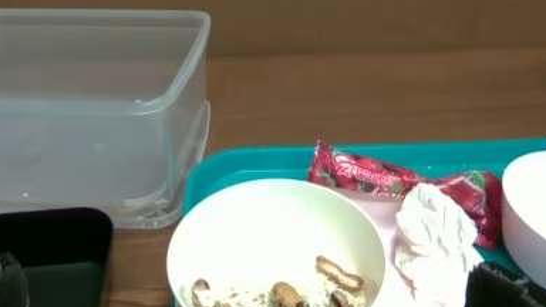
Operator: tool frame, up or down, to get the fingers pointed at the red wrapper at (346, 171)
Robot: down
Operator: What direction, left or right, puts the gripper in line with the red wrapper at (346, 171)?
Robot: right
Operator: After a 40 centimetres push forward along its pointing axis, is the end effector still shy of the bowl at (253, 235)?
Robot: no
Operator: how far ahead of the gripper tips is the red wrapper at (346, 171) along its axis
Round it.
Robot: 8 inches
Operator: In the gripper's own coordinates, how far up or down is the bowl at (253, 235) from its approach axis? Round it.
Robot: 5 inches down
